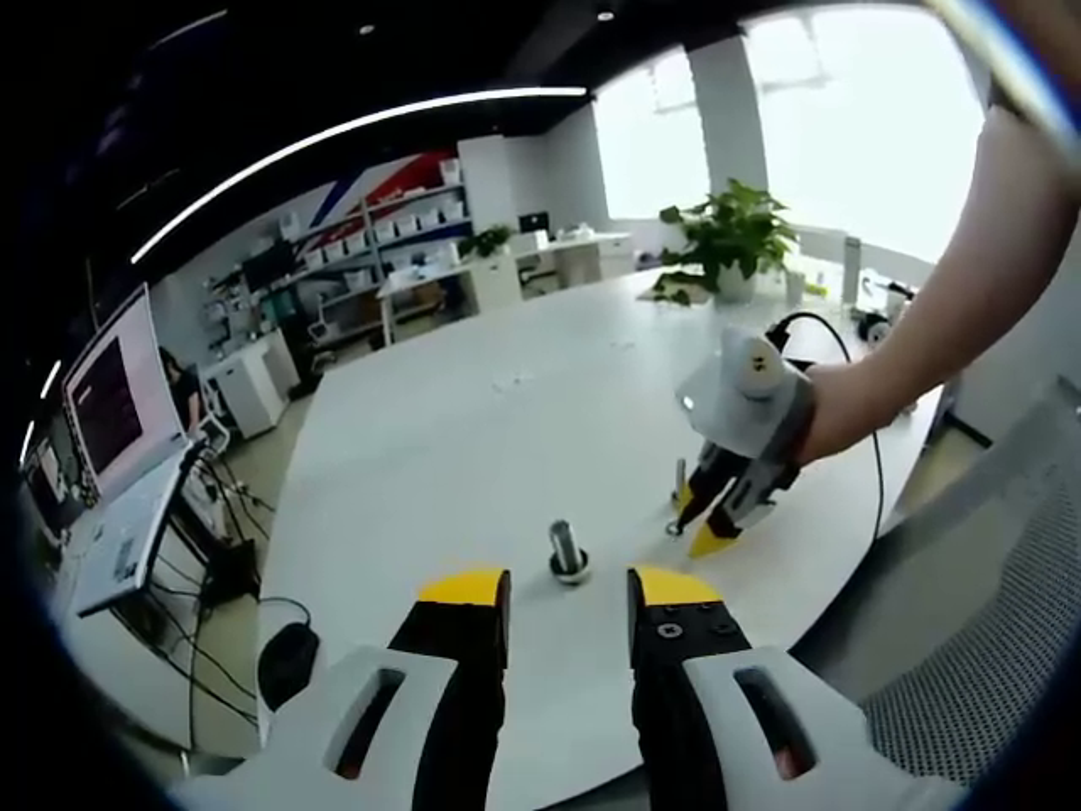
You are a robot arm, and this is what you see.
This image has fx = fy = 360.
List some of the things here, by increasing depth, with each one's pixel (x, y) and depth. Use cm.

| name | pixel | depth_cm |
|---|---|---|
| silver metal bolt | [561, 538] | 27.3 |
| white desk | [541, 440] | 49.8 |
| green potted plant | [735, 235] | 80.0 |
| white desk | [490, 284] | 298.9 |
| white cabinet | [494, 281] | 299.1 |
| green potted plant | [487, 242] | 322.7 |
| white desk | [598, 257] | 328.2 |
| white cabinet | [617, 259] | 332.5 |
| black computer monitor | [531, 222] | 366.4 |

